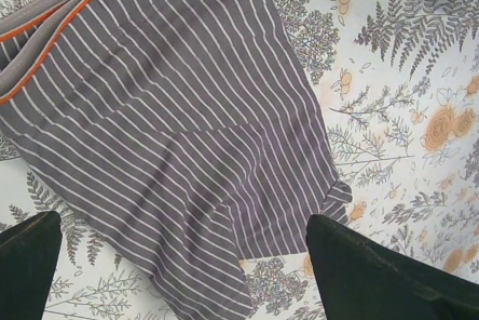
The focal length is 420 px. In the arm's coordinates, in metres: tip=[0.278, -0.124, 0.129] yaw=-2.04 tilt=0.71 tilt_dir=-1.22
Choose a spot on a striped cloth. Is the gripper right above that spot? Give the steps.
Striped cloth: at (148, 87)
Where the gripper would land: (85, 140)
Gap right in the picture ~ 0.034 m
Gap up in the picture ~ 0.028 m
Picture right, in the arm's axes = (cos(yaw), sin(yaw)) = (cos(-2.04), sin(-2.04)) = (-0.452, -0.892)
Picture up, in the arm's axes = (-sin(yaw), cos(yaw)) = (0.892, -0.452)
Move = gap right * picture right + gap up * picture up = 0.034 * (-0.452, -0.892) + 0.028 * (0.892, -0.452) = (0.010, -0.043) m
Goal = tip + move = (0.278, -0.124) + (0.010, -0.043) = (0.288, -0.167) m
Distance to move = sqrt(0.010**2 + (-0.043)**2) = 0.044 m
Lined up (within 0.02 m)? 0.044 >= 0.02, so no
